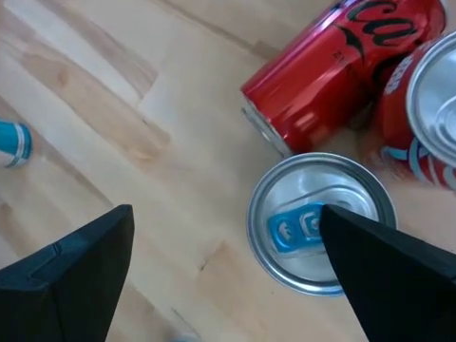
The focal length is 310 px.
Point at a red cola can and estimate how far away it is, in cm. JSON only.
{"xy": [439, 138], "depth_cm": 11.0}
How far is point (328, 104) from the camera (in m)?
0.19
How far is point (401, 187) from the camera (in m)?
0.22
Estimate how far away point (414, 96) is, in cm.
11.4
